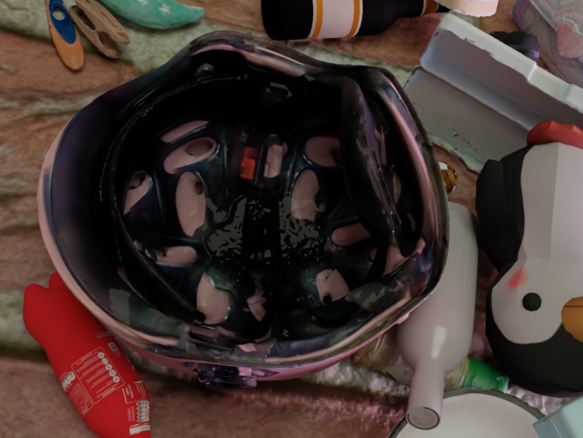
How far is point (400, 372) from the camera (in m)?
0.557
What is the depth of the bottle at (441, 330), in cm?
56.0
